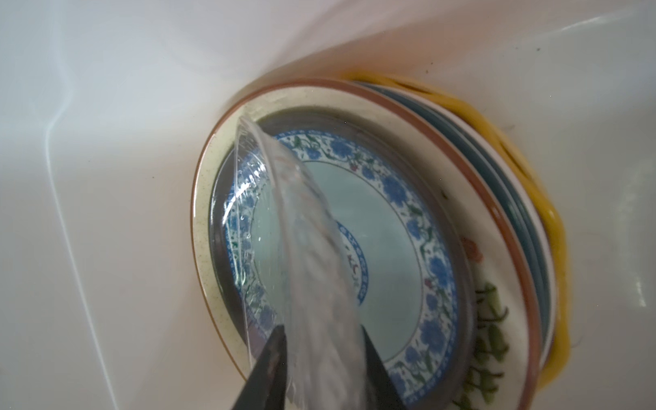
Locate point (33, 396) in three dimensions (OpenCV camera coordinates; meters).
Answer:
(-0.149, 0.090, 0.139)

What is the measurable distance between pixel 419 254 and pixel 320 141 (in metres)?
0.06

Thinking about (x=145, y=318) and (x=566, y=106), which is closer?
(x=566, y=106)

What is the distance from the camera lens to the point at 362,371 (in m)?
0.07

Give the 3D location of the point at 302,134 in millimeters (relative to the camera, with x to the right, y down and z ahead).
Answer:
(-12, -31, 125)

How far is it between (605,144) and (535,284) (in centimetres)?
7.4

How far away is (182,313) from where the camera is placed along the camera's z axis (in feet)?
0.63

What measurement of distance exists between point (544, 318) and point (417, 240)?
0.05 meters

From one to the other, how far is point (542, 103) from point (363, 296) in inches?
4.63

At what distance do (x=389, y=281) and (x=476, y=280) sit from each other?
0.131ft

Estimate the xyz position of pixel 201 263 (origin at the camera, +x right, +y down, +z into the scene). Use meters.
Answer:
(-0.083, 0.035, 0.179)

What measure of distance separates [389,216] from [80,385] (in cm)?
18.9

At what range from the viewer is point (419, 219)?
111mm

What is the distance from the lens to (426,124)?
90 millimetres

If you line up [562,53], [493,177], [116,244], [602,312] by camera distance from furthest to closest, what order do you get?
[116,244]
[602,312]
[562,53]
[493,177]

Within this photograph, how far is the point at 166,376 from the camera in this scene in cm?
18.3

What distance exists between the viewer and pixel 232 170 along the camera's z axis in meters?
0.15

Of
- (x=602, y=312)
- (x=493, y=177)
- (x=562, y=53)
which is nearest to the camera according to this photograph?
(x=493, y=177)

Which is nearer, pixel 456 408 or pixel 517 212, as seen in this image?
pixel 517 212

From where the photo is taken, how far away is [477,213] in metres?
0.09

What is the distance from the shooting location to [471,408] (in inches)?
4.48

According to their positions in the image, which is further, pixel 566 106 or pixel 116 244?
pixel 116 244

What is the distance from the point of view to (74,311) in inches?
5.92
